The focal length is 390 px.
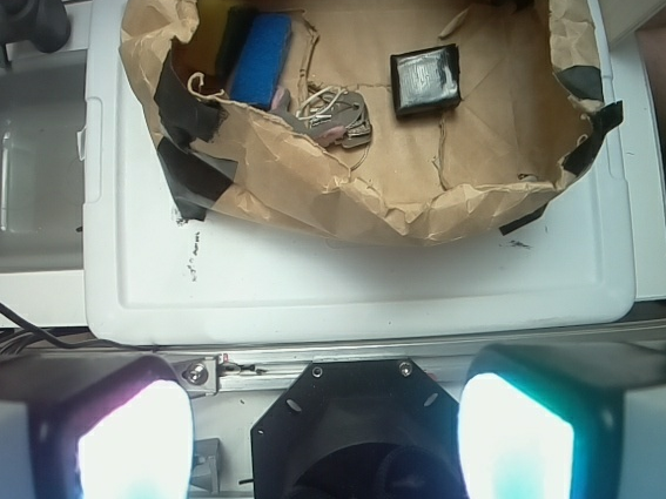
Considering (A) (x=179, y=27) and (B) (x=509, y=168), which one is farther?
(B) (x=509, y=168)

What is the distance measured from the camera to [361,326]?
27.9cm

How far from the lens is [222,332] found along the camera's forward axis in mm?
275

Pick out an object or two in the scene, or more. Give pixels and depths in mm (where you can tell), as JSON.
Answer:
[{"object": "brown paper bowl", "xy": [342, 197]}, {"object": "black box", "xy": [425, 81], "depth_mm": 271}]

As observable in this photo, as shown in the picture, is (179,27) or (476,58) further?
(476,58)

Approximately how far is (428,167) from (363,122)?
5.8 centimetres

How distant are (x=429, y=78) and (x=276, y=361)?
0.227 meters

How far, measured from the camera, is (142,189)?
0.279m

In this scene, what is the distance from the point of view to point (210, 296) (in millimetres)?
277

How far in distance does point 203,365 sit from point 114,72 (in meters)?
0.234

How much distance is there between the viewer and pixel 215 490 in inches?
10.52

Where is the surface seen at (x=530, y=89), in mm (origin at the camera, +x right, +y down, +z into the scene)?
(147, -119, 286)

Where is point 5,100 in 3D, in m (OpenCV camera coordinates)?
(-0.270, -0.123, 0.283)

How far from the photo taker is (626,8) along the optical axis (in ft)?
0.878

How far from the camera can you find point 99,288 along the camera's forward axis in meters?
0.273

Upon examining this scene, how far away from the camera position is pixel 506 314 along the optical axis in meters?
0.283
